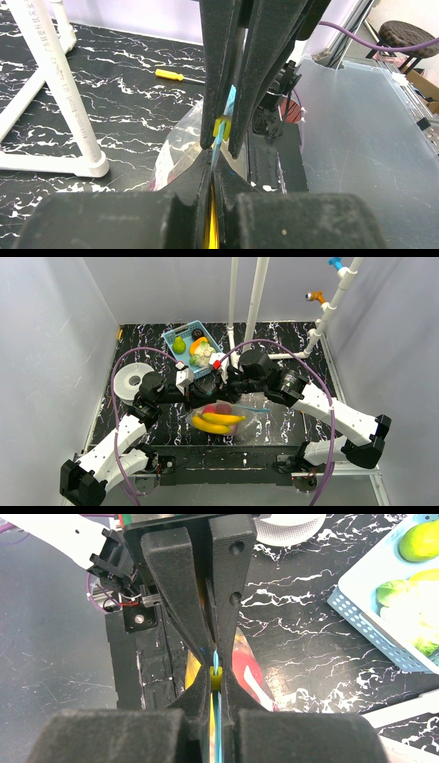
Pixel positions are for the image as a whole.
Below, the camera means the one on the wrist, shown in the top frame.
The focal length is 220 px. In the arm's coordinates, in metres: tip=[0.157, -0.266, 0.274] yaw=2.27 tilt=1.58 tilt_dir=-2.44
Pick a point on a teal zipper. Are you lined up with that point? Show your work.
Teal zipper: at (220, 142)
Going straight down, the gripper lands at: (211, 153)
Offset right in the picture ≈ -0.003 m
Offset up in the picture ≈ -0.020 m (measured in the arm's xy plane; from this camera angle, the point appears above the landing spot)
Picture right, in the arm's axes = (cos(yaw), sin(yaw)) = (cos(2.27), sin(2.27)) = (-0.644, 0.765)
Picture up, in the arm's axes = (-sin(yaw), cos(yaw)) = (-0.765, -0.644)
Move = offset right × picture right + offset up × picture up = -0.003 × (-0.644, 0.765) + (-0.020) × (-0.765, -0.644) = (0.017, 0.011) m
Goal = tip + move = (0.157, -0.266) + (0.017, 0.011) = (0.174, -0.255) m
Distance to move = √(0.017² + 0.011²) = 0.02025 m
Lined up (within 0.02 m)? 0.02025 ≥ 0.02, so no
